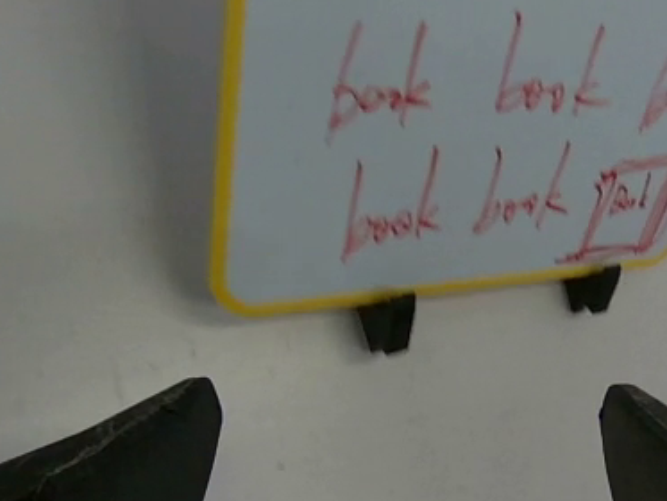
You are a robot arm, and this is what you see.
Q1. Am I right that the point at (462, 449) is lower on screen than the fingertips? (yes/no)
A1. yes

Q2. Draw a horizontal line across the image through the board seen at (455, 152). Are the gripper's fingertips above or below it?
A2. below

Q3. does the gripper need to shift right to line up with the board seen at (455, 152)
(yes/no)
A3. yes

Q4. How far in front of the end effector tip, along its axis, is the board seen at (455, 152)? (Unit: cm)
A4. 17 centimetres

